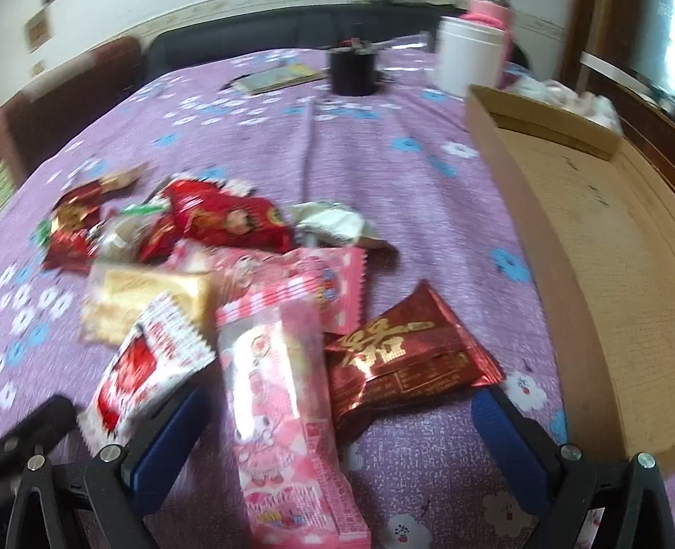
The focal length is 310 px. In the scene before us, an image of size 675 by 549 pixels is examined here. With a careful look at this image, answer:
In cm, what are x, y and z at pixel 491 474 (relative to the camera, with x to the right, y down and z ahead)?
(5.5, 6.9, 8.4)

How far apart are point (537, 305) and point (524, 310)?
10 mm

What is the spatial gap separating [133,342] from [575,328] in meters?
0.17

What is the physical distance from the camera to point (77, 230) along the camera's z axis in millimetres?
142

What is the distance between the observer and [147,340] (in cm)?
8.7

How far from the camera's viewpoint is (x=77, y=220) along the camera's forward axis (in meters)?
0.14

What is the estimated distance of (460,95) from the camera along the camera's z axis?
32.5cm

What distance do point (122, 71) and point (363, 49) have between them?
1.57m

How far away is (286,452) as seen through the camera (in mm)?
78

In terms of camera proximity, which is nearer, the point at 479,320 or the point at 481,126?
the point at 479,320

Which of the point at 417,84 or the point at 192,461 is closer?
the point at 192,461

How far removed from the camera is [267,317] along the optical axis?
0.10 meters

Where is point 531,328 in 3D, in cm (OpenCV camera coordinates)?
(8.9, 2.4, 12.2)

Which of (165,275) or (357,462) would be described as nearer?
(357,462)

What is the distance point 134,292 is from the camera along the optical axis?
10.8 cm

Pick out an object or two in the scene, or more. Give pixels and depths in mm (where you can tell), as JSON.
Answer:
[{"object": "purple flowered bench", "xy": [394, 120], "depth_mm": 257}, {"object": "long pink packet", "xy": [288, 425], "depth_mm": 82}, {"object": "white-and-red sachet", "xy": [140, 374], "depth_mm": 82}, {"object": "dark red foil packet", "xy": [405, 364], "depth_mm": 94}, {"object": "empty cardboard tray", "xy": [638, 277]}]

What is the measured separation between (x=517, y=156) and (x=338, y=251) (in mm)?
199

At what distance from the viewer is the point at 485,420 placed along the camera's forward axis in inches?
3.43
